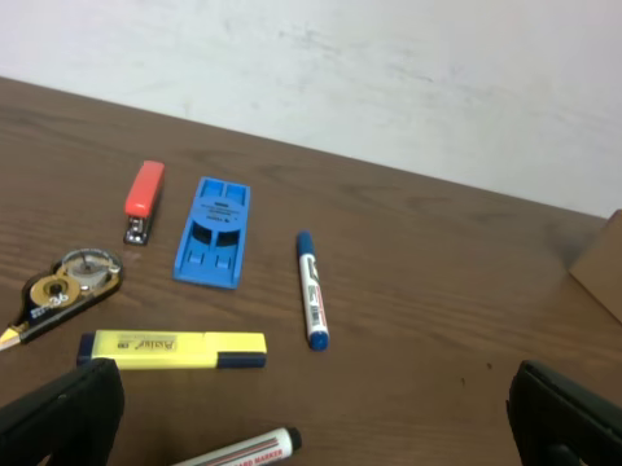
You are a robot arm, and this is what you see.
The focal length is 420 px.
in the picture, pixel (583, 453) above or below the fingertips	below
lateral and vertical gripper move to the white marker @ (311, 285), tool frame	left by 0.1 cm; down by 12.3 cm
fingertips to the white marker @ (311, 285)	26.0 cm
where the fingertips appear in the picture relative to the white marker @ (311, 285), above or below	below
